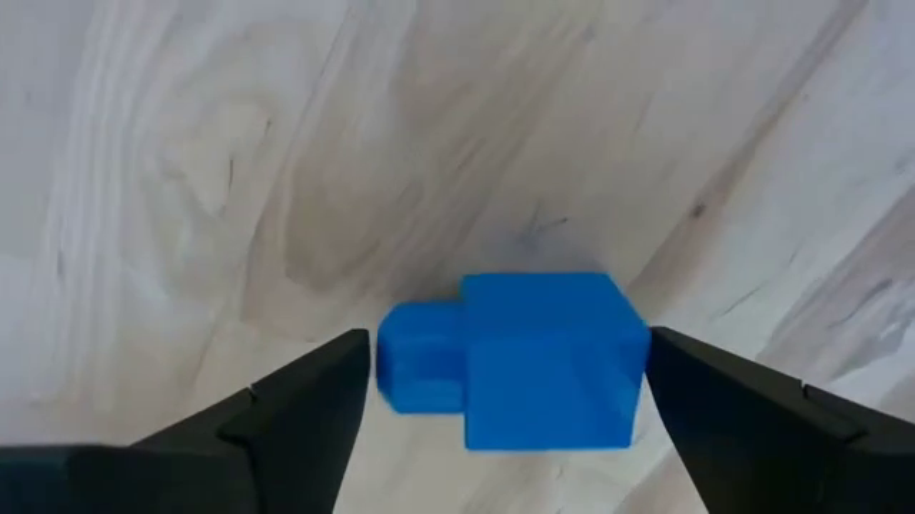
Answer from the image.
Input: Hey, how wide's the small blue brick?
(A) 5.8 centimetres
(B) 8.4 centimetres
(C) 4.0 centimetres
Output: (A)
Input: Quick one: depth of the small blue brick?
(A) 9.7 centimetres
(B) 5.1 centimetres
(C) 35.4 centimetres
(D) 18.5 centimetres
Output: (A)
